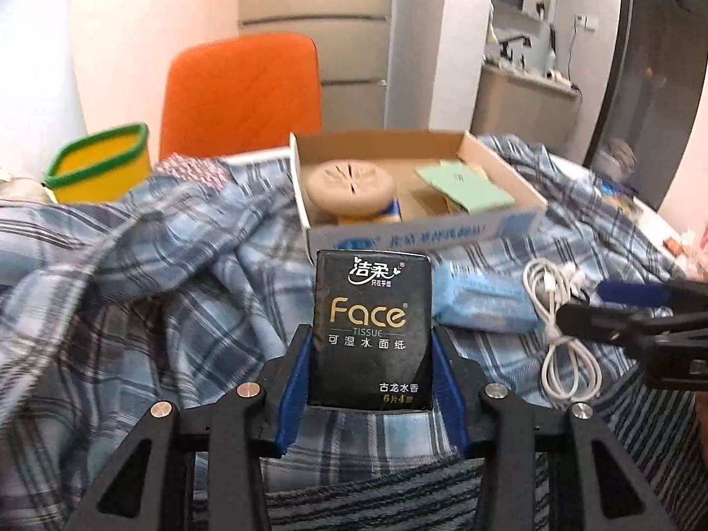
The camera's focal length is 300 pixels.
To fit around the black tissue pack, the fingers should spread 4 cm.
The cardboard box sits 24 cm from the camera.
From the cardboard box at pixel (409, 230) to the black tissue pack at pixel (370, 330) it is 14 cm.
